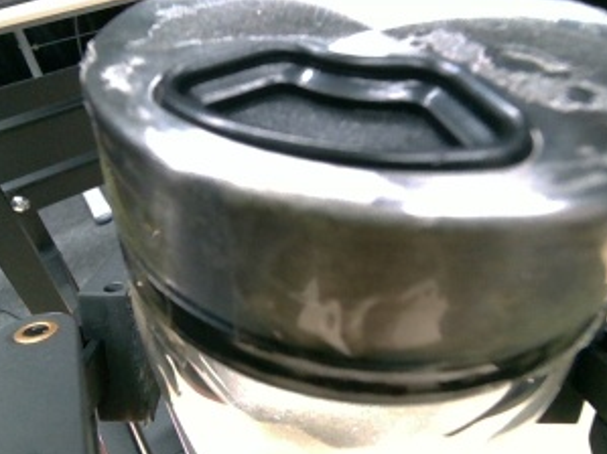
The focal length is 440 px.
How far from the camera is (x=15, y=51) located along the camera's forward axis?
61.51 inches

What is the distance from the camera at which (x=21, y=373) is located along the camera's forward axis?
6.2 cm

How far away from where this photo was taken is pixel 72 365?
64 millimetres

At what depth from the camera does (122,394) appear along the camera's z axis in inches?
3.11

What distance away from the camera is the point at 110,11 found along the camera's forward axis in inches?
56.07

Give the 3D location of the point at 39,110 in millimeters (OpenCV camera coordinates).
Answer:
(-124, -55, 200)

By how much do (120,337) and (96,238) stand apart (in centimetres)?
155.0

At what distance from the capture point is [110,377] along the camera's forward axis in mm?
79

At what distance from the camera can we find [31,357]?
0.065 meters

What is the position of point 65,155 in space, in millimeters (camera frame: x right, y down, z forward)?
(-119, -36, 215)

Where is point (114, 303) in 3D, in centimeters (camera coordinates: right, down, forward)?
(-3.3, 1.3, 7.6)

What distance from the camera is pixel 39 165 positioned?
21.0cm

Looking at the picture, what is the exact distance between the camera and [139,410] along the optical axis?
3.14 inches
